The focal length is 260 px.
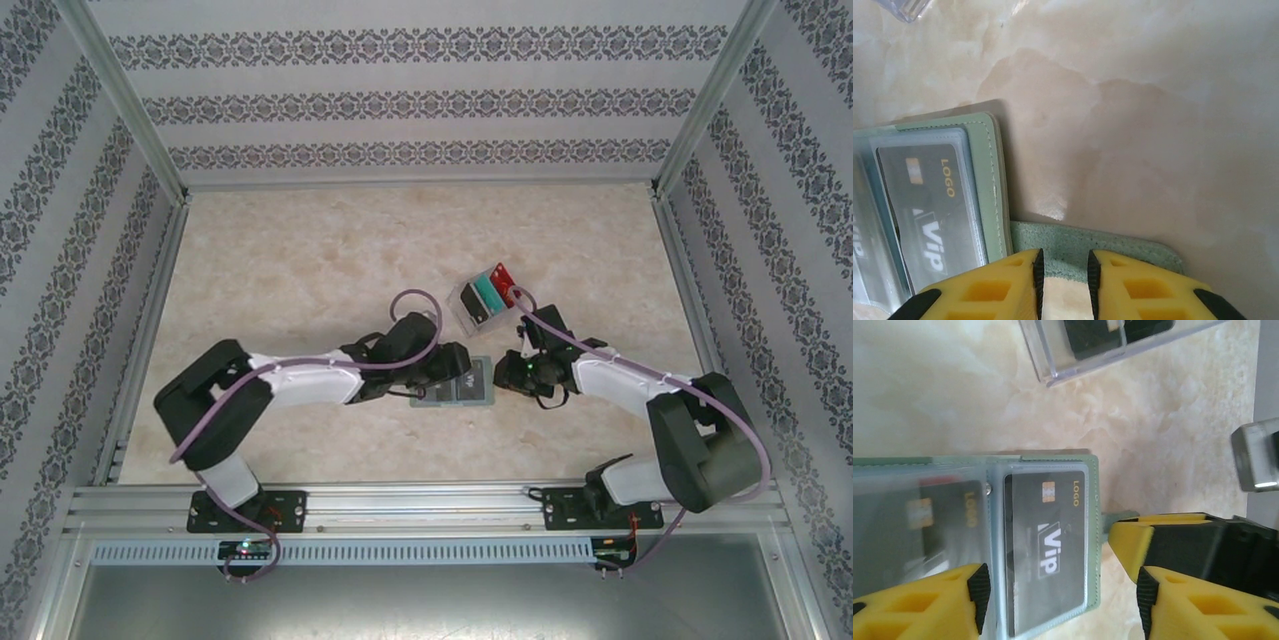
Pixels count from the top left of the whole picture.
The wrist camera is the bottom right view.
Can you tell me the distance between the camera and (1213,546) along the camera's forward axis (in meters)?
0.137

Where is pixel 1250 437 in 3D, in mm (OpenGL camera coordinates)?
(111, 27, -152)

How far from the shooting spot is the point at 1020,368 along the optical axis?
5.40 inches

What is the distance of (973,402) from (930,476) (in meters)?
0.040

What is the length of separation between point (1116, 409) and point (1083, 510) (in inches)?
3.18

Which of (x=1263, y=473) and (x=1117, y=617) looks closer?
(x=1263, y=473)

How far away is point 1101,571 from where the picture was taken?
198 millimetres

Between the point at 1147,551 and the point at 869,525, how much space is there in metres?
0.134

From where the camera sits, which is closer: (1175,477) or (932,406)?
(932,406)

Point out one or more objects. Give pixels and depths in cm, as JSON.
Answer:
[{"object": "black card", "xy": [1047, 553], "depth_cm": 14.9}, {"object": "table", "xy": [933, 394], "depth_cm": 11.0}, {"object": "card holder", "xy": [993, 540], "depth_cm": 12.5}]

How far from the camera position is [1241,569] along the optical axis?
0.452 ft

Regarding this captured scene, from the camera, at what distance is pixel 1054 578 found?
154 millimetres

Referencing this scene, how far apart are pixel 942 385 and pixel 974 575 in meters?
0.081

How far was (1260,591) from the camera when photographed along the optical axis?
5.06 inches

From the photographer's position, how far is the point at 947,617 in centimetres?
6.3

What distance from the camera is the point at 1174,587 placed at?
7.2 centimetres

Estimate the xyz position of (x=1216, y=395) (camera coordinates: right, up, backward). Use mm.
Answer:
(193, 109, -325)

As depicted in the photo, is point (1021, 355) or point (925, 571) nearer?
point (925, 571)
